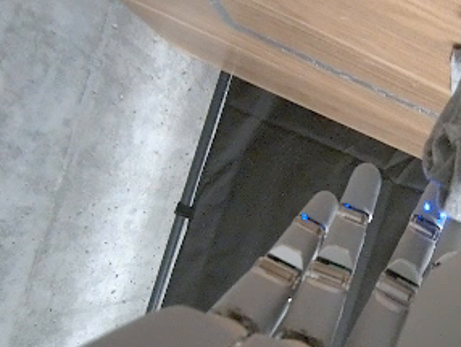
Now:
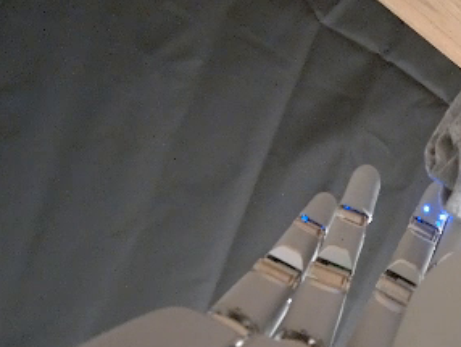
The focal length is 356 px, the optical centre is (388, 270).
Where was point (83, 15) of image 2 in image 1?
[258, 205]
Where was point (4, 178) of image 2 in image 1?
[212, 303]
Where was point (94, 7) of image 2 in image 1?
[264, 200]
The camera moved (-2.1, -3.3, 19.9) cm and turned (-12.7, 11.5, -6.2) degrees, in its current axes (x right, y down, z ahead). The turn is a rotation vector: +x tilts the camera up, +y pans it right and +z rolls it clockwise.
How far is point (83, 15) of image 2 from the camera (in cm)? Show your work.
Match in image 1: (258, 205)
Lens distortion: small, but non-square pixels can throw off triangulation
Depth by eye ≈ 41.6 cm
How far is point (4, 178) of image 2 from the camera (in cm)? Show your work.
Match in image 1: (212, 303)
Lens distortion: small, but non-square pixels can throw off triangulation
Depth by eye ≈ 44.8 cm
